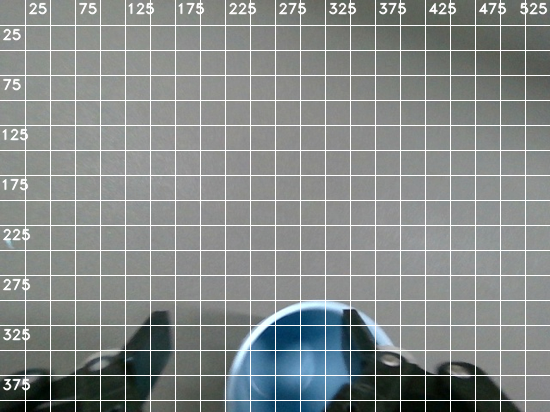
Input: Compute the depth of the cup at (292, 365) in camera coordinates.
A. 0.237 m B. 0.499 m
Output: A. 0.237 m
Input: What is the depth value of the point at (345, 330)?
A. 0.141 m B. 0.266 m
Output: A. 0.141 m
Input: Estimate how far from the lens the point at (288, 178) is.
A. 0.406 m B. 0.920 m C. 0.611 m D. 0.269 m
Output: D. 0.269 m
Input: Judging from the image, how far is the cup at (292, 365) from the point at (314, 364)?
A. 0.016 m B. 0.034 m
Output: A. 0.016 m
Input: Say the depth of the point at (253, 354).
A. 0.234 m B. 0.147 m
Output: A. 0.234 m
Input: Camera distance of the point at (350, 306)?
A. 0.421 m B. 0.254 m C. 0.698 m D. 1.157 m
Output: B. 0.254 m
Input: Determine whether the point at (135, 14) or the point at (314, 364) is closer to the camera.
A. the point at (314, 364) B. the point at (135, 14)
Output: A. the point at (314, 364)
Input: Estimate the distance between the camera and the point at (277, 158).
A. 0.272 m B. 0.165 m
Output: A. 0.272 m
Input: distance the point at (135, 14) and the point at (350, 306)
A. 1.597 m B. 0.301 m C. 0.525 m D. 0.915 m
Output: B. 0.301 m
